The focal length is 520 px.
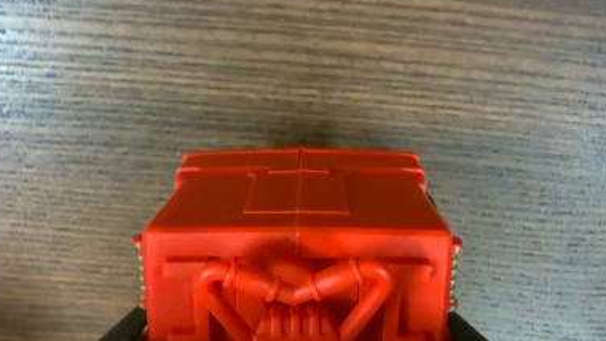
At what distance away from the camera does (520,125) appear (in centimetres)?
13.6

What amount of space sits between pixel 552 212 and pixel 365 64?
66 millimetres

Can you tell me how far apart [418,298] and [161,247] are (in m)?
0.04

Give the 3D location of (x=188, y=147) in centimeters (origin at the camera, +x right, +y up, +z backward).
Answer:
(-3.0, 0.6, -13.8)

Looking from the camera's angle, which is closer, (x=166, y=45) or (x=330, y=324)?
(x=330, y=324)

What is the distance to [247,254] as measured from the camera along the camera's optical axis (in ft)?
0.24

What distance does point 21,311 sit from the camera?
0.15 metres

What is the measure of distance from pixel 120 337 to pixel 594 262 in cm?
12.9

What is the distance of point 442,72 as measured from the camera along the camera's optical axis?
13.3 cm

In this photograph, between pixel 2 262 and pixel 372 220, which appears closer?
pixel 372 220

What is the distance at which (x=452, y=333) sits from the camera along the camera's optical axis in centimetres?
8.0

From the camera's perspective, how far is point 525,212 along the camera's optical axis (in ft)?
0.47

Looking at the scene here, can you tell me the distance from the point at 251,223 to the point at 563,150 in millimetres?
101

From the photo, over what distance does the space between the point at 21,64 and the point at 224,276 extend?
9.6 cm

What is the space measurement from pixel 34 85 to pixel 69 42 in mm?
15

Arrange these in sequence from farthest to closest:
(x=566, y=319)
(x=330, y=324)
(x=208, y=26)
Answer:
(x=566, y=319), (x=208, y=26), (x=330, y=324)

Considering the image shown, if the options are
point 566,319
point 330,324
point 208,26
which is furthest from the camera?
point 566,319

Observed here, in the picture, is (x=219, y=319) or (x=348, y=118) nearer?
(x=219, y=319)

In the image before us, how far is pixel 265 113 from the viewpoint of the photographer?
0.444 feet

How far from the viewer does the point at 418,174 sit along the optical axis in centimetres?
9.6

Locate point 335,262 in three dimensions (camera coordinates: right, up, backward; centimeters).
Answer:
(0.5, -1.3, -7.4)

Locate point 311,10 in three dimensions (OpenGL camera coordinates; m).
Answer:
(0.002, 0.041, -0.129)

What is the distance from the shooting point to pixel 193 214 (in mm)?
77
